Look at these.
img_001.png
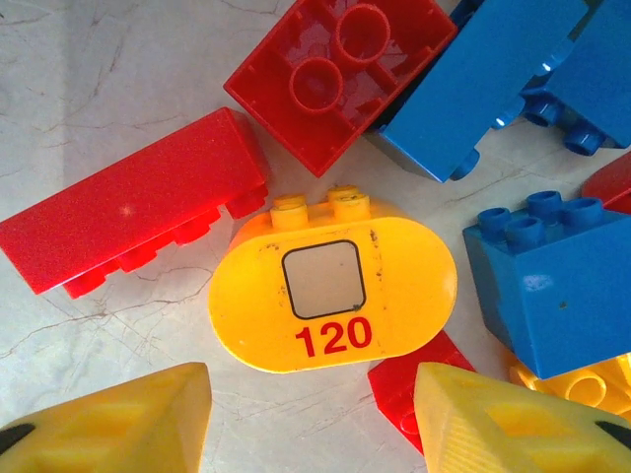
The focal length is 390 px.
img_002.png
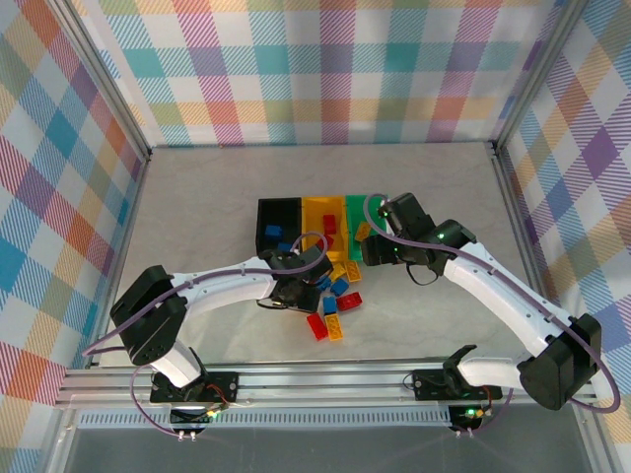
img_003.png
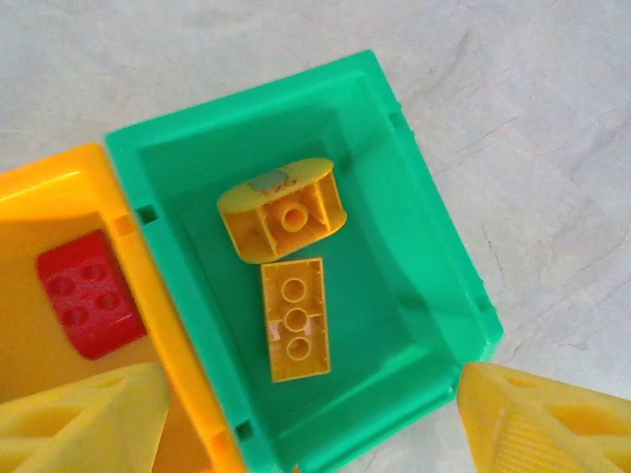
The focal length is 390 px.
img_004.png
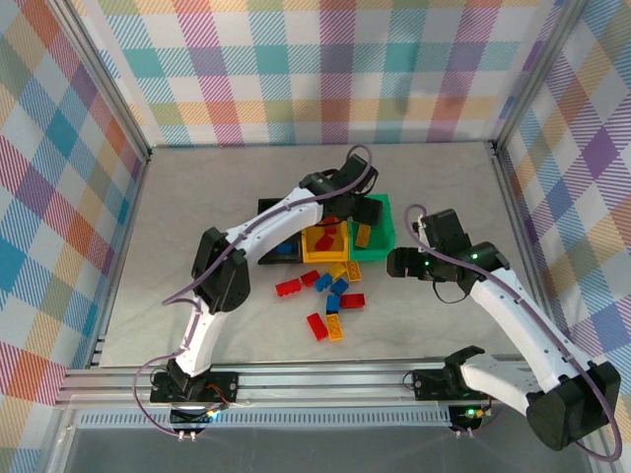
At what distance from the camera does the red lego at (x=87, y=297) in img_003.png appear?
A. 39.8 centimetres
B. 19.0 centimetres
B
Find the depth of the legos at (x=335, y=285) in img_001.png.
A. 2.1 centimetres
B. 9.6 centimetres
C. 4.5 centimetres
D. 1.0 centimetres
B
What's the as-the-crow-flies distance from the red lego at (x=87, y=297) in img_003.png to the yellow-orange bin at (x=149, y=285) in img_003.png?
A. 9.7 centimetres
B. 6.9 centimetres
B
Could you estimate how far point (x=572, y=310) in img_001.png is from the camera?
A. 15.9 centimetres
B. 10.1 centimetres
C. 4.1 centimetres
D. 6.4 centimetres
B
